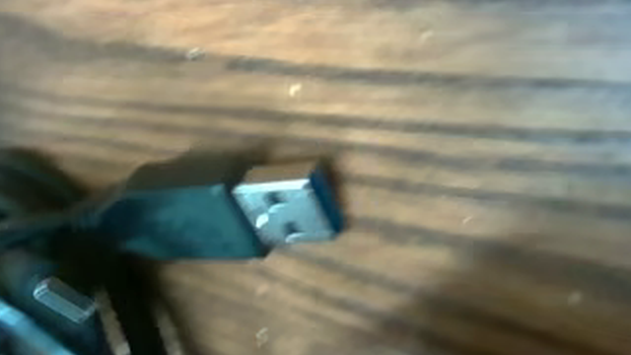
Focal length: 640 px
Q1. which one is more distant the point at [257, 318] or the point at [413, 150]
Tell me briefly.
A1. The point at [257, 318] is deeper.

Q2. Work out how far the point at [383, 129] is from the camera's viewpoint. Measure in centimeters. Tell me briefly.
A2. The depth is 8.6 centimetres.

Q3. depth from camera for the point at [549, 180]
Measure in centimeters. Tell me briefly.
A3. The camera is 7.4 centimetres from the point at [549, 180].

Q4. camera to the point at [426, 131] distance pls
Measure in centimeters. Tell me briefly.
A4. It's 8.2 centimetres away.

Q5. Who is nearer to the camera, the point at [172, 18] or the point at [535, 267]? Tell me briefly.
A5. the point at [535, 267]

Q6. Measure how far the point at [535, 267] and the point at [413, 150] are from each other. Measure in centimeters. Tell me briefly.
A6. I get 2.1 centimetres.

